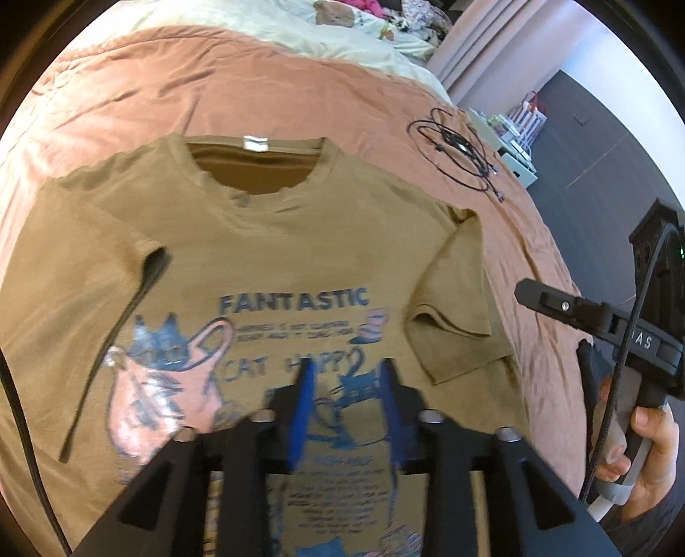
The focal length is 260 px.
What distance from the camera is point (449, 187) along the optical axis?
1.255ft

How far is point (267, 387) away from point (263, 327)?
1.60 inches

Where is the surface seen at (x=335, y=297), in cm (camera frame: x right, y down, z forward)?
(-0.6, 0.2, 20.6)

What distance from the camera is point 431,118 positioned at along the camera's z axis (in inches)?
18.78

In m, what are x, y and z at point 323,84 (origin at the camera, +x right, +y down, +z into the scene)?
(-0.035, -0.379, 0.367)

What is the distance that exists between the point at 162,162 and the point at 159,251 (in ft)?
0.363

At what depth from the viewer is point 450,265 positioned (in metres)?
0.278

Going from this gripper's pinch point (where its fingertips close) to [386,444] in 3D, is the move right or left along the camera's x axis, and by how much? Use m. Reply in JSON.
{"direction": "right", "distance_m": 0.031}

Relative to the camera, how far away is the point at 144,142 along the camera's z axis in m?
0.194

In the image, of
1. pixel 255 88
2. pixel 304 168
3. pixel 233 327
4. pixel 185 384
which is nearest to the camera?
pixel 185 384

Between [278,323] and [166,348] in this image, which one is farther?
[278,323]

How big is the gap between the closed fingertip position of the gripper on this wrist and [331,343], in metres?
0.055

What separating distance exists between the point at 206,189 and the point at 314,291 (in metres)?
0.135

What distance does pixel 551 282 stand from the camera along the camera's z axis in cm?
42.2

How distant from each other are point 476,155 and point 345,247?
0.511 m

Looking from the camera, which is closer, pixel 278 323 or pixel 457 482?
pixel 457 482

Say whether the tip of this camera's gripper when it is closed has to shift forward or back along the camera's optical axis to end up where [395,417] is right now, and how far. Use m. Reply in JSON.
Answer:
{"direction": "back", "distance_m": 0.049}

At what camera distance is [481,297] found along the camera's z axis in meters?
0.276

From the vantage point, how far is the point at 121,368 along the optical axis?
118 mm

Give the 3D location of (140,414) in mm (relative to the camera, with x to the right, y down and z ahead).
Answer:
(-122, 72, 111)

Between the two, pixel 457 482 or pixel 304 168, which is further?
pixel 304 168

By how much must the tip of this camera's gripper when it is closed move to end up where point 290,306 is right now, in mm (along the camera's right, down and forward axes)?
(-38, -26, 57)

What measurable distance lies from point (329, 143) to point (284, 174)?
7.8 cm

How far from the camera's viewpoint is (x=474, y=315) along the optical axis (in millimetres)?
261

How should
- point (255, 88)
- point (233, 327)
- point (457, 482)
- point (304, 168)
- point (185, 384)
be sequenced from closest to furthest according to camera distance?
point (457, 482), point (185, 384), point (233, 327), point (304, 168), point (255, 88)

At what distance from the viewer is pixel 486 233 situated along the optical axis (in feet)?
1.207

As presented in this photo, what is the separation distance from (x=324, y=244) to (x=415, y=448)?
0.612 ft
